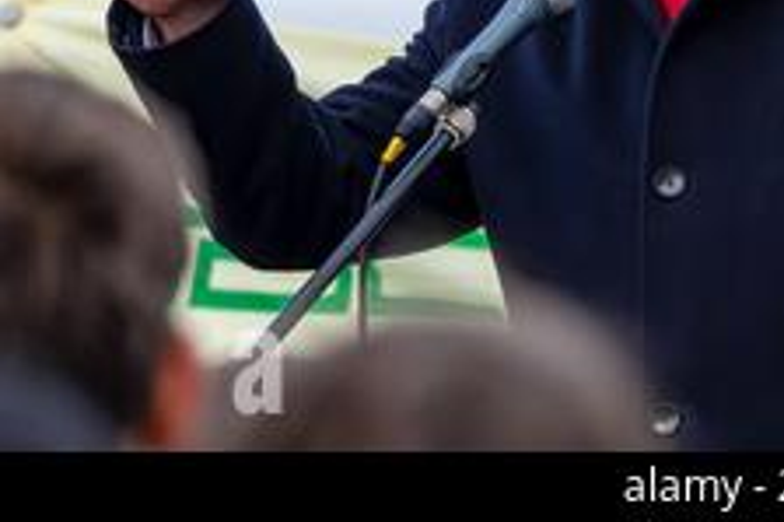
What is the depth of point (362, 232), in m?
7.81
